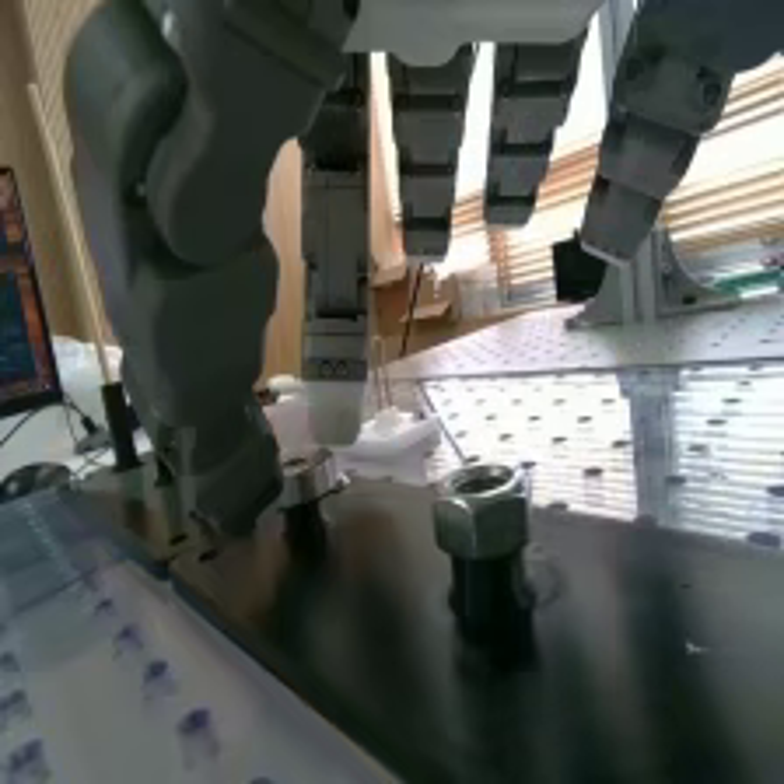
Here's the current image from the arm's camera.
1. Can you see whether the large hex nut @ <481, 512> or the monitor @ <29, 369> is farther from the camera?
A) the large hex nut
B) the monitor
B
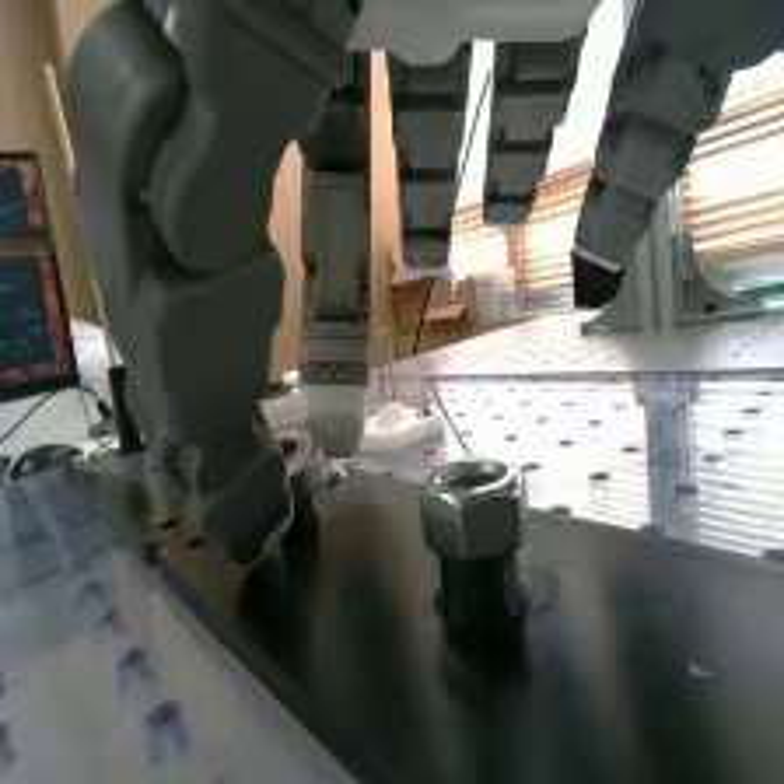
2. Can you see whether the monitor or the large hex nut @ <470, 509> is farther from the camera?
A) the monitor
B) the large hex nut
A
